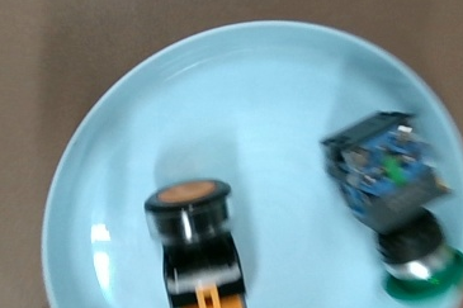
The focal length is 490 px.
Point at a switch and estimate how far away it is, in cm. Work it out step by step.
Pixel: (197, 270)
Endpoints: (163, 279), (240, 260)
Size in the image = sqrt((240 - 163)^2 + (279 - 260)^2) = 79 px
Real size: about 3.0 cm
Distance from the camera = focal length * real size / size in the image = 490 * 3.0 / 79 = 18.6 cm
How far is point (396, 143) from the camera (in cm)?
19.8
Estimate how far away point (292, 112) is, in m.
0.214
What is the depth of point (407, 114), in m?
0.199
